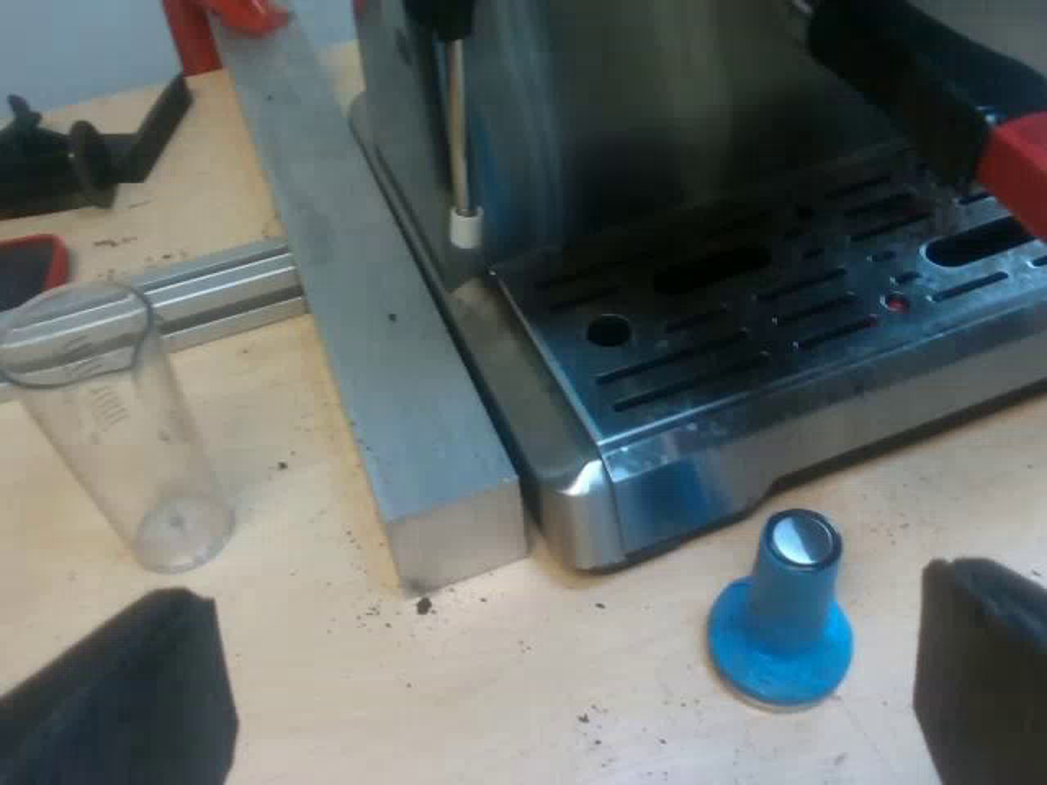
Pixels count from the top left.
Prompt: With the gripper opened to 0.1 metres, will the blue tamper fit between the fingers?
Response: Yep.

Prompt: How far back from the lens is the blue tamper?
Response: Roughly 0.324 metres.

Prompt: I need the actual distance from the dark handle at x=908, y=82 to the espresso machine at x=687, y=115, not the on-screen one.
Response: Roughly 0.173 metres.

